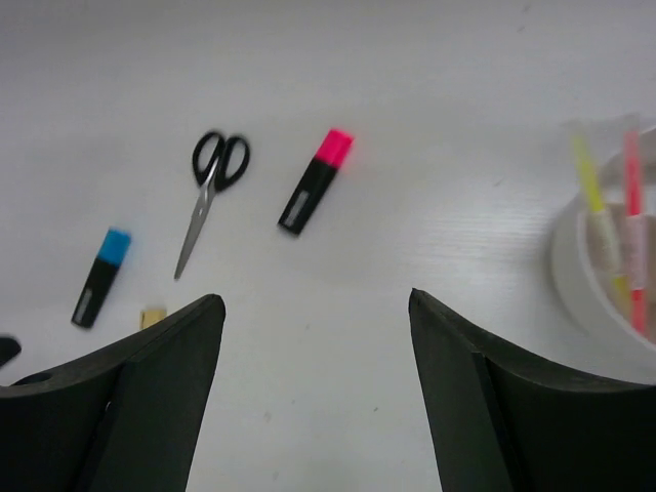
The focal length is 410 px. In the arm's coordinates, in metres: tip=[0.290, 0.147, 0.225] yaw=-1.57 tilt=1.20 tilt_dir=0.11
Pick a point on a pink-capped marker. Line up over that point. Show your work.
Pink-capped marker: pixel (320, 173)
Where the gripper would land: (390, 343)
Gap right in the picture ≈ -0.053 m
Gap up in the picture ≈ 0.151 m
Picture right, in the arm's axes = (cos(yaw), sin(yaw)) = (cos(-1.57), sin(-1.57)) = (0.001, -1.000)
Picture up, in the arm's axes = (-sin(yaw), cos(yaw)) = (1.000, 0.001)
Move = gap right × picture right + gap up × picture up = -0.053 × (0.001, -1.000) + 0.151 × (1.000, 0.001) = (0.151, 0.053) m
Goal = tip + move = (0.290, 0.147) + (0.151, 0.053) = (0.441, 0.200) m
Length of the move = √(0.151² + 0.053²) = 0.160 m
Lined up already (within 0.02 m)? 0.160 ≥ 0.02, so no
